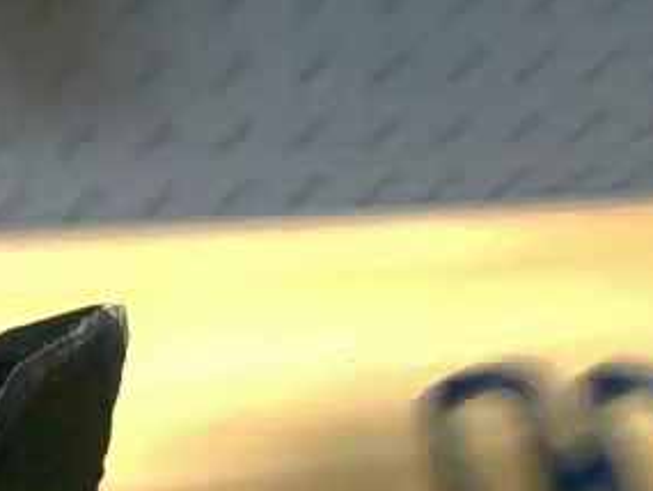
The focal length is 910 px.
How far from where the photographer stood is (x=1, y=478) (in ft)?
0.232

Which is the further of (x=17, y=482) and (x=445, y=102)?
(x=445, y=102)

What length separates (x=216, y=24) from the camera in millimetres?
296

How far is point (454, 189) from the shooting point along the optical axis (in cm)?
35.8

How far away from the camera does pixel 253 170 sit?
0.338 meters

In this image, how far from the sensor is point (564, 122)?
0.345 meters

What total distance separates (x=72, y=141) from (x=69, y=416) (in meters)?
0.247

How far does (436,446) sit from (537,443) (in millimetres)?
32

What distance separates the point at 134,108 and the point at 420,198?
11.5 centimetres

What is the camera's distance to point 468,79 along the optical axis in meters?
0.325

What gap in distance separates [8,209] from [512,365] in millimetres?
189

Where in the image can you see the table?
[198,388]

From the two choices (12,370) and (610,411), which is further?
(610,411)

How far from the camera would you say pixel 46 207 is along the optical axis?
33.7 cm

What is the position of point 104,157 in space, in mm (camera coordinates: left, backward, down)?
(79, -325, -31)

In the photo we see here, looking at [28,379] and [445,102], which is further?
[445,102]

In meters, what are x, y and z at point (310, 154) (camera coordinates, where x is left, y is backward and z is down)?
(0.006, -0.337, -0.033)

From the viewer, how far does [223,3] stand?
291 millimetres
